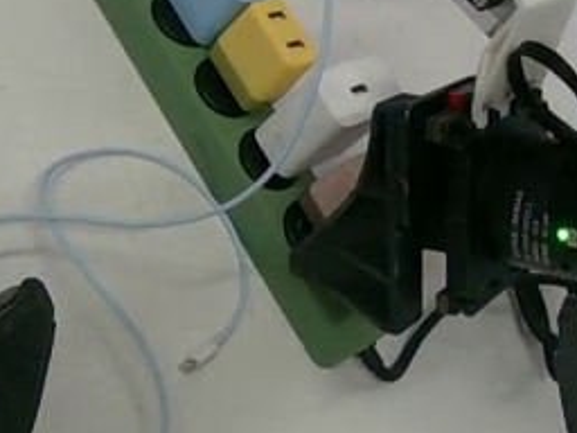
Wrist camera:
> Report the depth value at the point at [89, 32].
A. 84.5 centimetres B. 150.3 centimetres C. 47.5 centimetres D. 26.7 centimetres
C. 47.5 centimetres
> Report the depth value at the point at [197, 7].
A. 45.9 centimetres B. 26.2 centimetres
A. 45.9 centimetres
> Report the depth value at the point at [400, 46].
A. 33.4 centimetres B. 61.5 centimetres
B. 61.5 centimetres
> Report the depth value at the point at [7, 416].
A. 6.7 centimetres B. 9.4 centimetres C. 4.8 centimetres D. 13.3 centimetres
D. 13.3 centimetres
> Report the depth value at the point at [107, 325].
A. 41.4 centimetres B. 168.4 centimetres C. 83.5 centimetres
A. 41.4 centimetres
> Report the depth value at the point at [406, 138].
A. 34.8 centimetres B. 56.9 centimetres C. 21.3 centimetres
A. 34.8 centimetres
